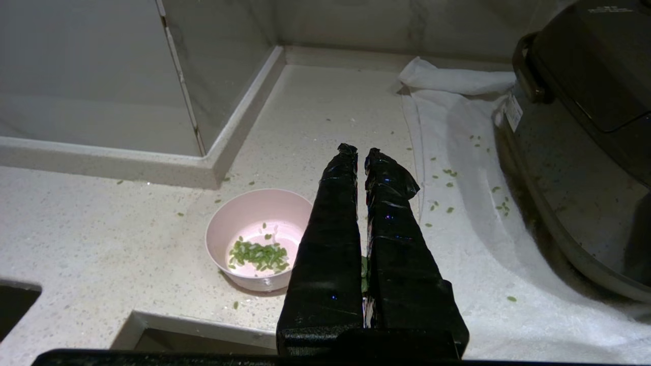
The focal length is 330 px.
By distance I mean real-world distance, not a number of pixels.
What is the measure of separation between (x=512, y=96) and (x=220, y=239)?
0.421m

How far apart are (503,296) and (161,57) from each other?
43.0 centimetres

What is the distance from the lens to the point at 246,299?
33.6cm

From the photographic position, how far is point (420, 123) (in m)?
0.569

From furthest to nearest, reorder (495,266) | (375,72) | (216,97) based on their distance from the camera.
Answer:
1. (375,72)
2. (216,97)
3. (495,266)

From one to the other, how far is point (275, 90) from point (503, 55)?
0.473m

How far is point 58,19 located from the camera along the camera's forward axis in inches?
12.95

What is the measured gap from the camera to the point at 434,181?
46.4 cm

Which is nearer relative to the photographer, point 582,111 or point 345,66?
point 582,111

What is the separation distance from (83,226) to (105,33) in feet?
0.736

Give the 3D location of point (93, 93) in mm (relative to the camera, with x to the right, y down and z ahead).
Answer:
(-271, -109, 383)

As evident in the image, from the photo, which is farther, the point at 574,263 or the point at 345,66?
the point at 345,66

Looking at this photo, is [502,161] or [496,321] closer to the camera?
[496,321]

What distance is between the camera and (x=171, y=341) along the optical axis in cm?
35.0

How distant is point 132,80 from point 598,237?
0.492m

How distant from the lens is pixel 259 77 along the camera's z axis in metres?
0.604

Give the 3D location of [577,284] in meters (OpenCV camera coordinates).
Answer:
(0.265, 0.102, 0.348)

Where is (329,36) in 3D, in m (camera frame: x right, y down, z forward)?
(0.007, -0.324, 0.706)

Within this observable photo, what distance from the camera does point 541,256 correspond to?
0.373 meters

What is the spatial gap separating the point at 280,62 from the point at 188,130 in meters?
0.364

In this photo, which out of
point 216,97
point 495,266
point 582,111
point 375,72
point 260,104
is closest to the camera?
point 582,111

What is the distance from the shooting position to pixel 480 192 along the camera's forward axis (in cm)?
44.8

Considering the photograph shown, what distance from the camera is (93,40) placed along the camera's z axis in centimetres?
33.9
